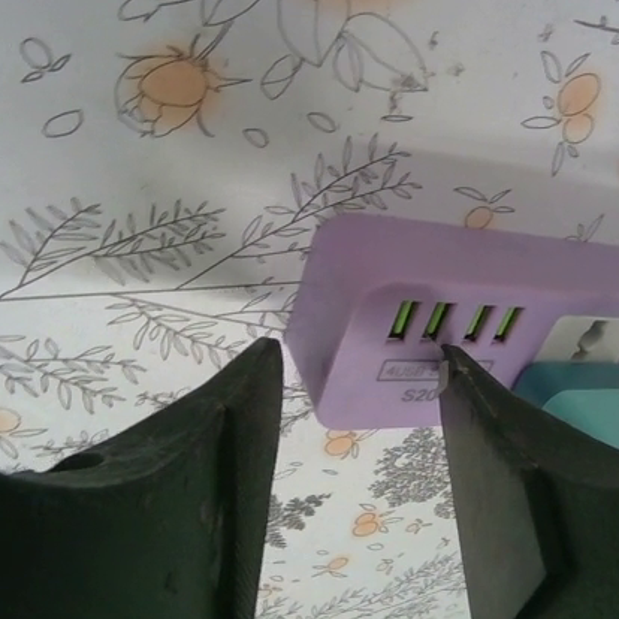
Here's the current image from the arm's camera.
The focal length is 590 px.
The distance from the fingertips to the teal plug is 7cm.
